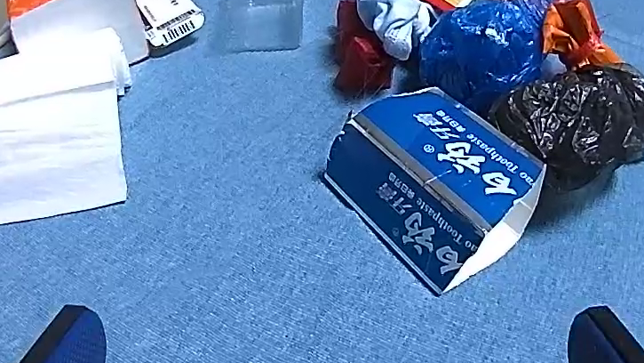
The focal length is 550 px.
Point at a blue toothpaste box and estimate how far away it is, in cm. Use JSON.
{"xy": [449, 191], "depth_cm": 22.9}
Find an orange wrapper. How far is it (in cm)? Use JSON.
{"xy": [573, 35], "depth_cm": 30.6}
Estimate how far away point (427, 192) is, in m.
0.23
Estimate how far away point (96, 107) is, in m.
0.31
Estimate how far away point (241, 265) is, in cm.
25.2
